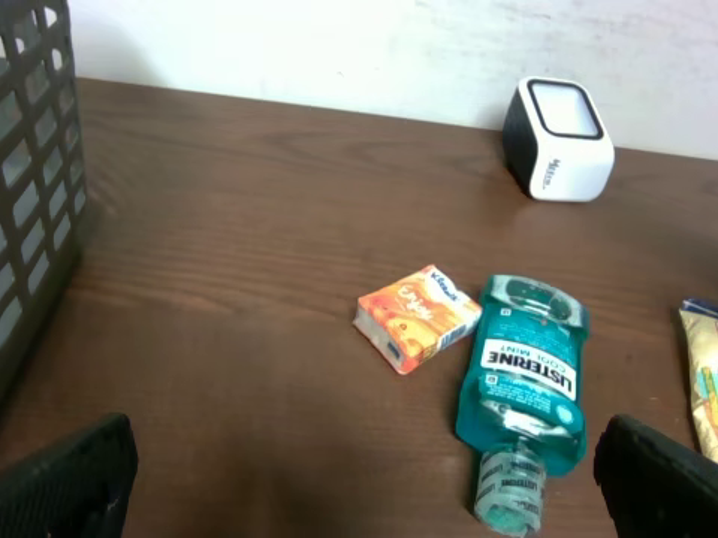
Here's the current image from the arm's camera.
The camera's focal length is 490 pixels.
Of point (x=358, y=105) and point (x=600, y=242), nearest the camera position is point (x=600, y=242).
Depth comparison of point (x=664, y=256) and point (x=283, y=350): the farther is point (x=664, y=256).
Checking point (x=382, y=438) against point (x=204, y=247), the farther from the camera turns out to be point (x=204, y=247).
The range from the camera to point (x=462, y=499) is 10.0 in.
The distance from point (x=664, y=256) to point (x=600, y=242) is 2.5 in.
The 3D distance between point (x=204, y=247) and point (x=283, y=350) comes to 4.6 in.
